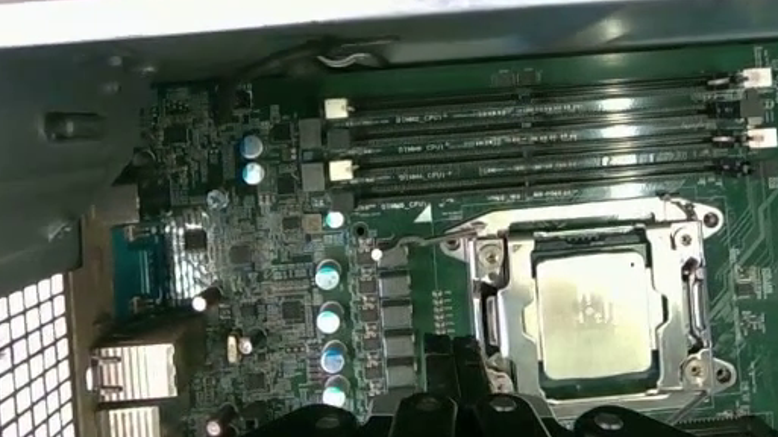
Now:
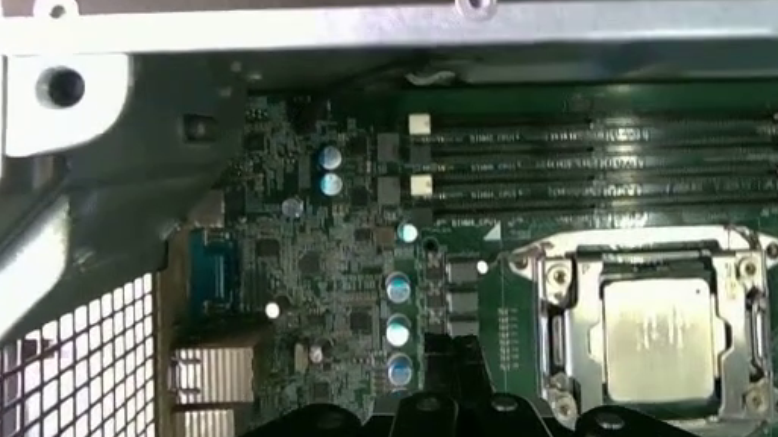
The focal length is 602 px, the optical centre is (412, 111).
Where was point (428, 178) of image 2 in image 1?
[348, 162]
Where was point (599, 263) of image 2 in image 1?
[531, 241]
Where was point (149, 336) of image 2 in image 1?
[62, 337]
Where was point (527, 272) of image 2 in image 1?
[459, 253]
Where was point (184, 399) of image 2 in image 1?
[106, 398]
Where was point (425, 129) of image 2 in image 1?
[342, 113]
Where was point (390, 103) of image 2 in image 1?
[311, 88]
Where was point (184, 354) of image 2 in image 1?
[104, 352]
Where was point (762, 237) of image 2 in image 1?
[698, 207]
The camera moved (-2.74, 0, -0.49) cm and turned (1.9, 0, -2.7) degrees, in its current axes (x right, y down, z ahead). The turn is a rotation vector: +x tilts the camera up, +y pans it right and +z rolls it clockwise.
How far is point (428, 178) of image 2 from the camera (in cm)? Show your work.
In image 1: (348, 162)
Lens distortion: small
Corrected for the turn = (348, 162) rotated by (-1.9, 0, 2.7) degrees = (345, 179)
Parallax in x = 345 - 428 = -83 px
Pixels from centre = 345 - 412 = -67 px
Depth = (focal length * move right - pixels from centre * move ahead) / parallax = (602 * (-2.74) - (-67) * (-0.49)) / (-83) = (-1649.48 - 32.83) / (-83) = -1682.31 / (-83) = 20.3 cm
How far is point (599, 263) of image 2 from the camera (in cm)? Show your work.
In image 1: (531, 241)
Lens distortion: small
Corrected for the turn = (531, 241) rotated by (-1.9, 0, 2.7) degrees = (525, 268)
Parallax in x = 525 - 599 = -74 px
Pixels from centre = 525 - 412 = 113 px
Depth = (focal length * move right - pixels from centre * move ahead) / parallax = (602 * (-2.74) - 113 * (-0.49)) / (-74) = (-1649.48 - (-55.37)) / (-74) = -1594.11 / (-74) = 21.5 cm
